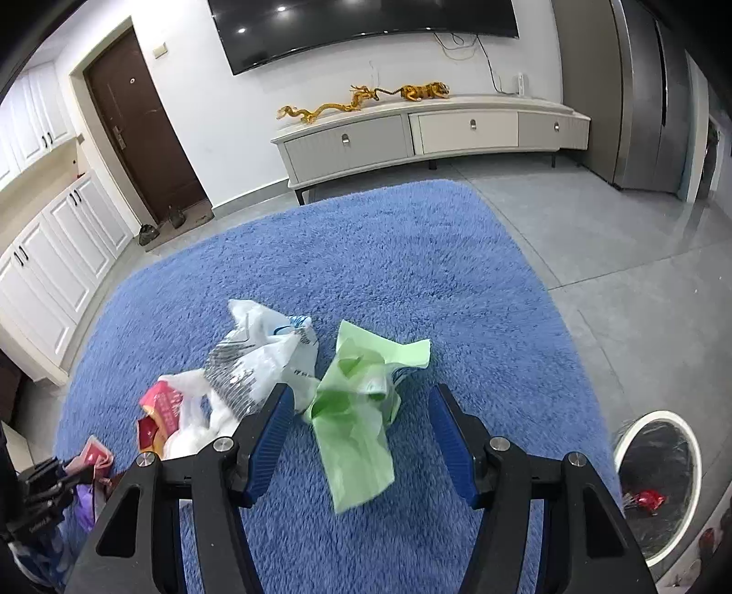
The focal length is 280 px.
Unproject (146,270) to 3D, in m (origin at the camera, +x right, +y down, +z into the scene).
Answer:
(-0.336, -0.075, 0.343)

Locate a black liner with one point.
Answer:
(659, 484)

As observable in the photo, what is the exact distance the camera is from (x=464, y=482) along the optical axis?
0.07 meters

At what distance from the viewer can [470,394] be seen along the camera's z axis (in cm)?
13.8

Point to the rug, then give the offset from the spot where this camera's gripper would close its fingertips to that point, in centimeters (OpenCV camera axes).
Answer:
[412, 255], offset (3.9, -8.5, 8.5)

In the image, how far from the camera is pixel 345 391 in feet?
0.39

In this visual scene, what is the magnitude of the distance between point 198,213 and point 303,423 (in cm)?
224.4

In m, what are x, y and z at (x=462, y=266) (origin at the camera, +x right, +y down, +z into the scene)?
(0.075, -0.039, 0.196)

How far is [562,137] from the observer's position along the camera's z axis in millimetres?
1049

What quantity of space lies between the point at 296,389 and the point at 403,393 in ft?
0.19

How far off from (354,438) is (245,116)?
1.65 metres

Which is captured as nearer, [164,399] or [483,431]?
[483,431]

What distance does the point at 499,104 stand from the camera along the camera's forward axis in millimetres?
966

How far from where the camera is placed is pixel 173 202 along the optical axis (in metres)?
1.92

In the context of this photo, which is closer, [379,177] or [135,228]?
[379,177]

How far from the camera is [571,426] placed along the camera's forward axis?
0.11m

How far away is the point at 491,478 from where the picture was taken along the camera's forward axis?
0.209ft

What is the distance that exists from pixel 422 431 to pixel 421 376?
0.03 metres

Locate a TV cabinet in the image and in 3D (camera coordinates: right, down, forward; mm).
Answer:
(430, 132), at (330, -886, 1102)

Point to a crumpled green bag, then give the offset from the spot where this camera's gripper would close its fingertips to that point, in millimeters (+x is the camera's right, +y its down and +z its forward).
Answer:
(352, 420), offset (-5, 8, -13)

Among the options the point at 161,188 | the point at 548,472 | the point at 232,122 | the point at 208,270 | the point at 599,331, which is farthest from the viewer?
the point at 161,188
